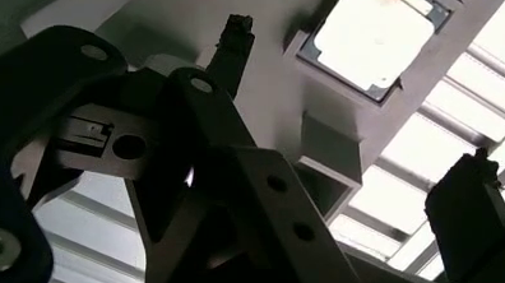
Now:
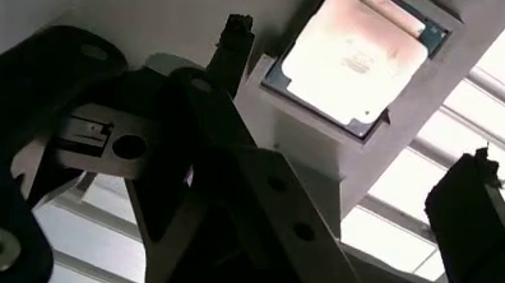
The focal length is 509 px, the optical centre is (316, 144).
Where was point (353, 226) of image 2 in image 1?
[370, 183]
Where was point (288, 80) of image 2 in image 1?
[319, 52]
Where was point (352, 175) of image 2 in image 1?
[369, 136]
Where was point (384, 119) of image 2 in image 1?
[398, 85]
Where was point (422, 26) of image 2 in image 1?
[430, 6]
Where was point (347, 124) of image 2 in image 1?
[367, 89]
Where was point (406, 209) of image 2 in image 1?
[414, 170]
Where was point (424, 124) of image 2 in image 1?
[430, 91]
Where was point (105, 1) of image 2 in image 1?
out of view
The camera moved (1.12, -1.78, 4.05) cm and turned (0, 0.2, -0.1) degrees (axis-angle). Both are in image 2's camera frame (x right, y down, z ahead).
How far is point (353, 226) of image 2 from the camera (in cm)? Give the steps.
Match in image 1: (370, 183)
Lens distortion: small
With the camera's turn undone = (370, 183) rotated by (0, -0.2, 0.1) degrees = (368, 183)
Disparity in y = 183 - 226 = -43 px
Pixels from centre = 183 - 144 = 39 px
Depth = (focal length * move down - pixels from centre * move ahead) / disparity = (509 * (-1.78) - 39 * 4.05) / (-43) = (-906.02 - 157.95) / (-43) = -1063.97 / (-43) = 24.7 cm
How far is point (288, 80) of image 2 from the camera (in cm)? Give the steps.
Match in image 1: (319, 52)
Lens distortion: small
With the camera's turn undone = (319, 52) rotated by (0, -0.2, 0.1) degrees = (317, 52)
Disparity in x = 317 - 288 = 29 px
Pixels from centre = 317 - 316 = 1 px
Depth = (focal length * move right - pixels from centre * move ahead) / disparity = (509 * 1.12 - 1 * 4.05) / 29 = (570.08 - 4.05) / 29 = 566.03 / 29 = 19.5 cm
